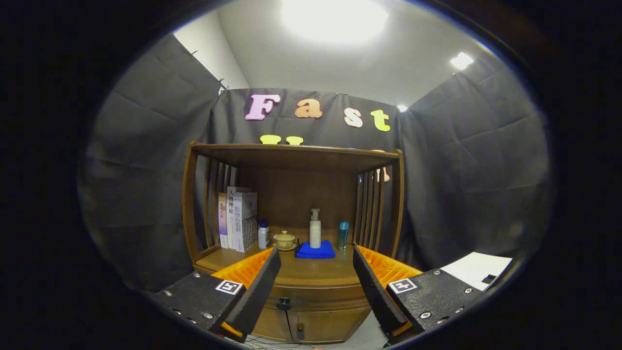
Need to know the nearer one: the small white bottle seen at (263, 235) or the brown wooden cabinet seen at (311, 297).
The brown wooden cabinet sits closer.
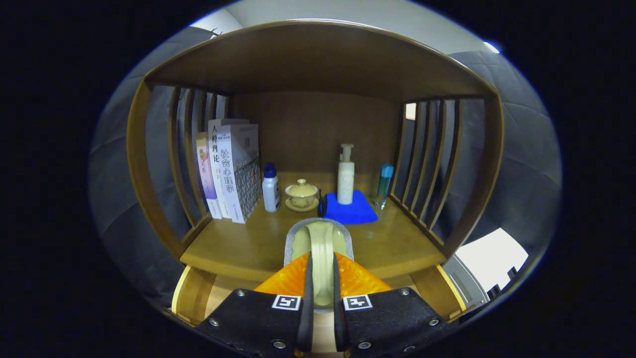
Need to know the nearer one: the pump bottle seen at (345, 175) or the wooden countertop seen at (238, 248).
The wooden countertop sits closer.
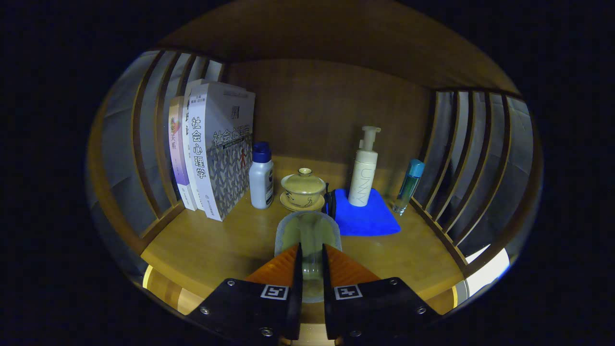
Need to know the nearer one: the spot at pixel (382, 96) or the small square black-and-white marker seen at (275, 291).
The small square black-and-white marker seen at (275, 291) sits closer.
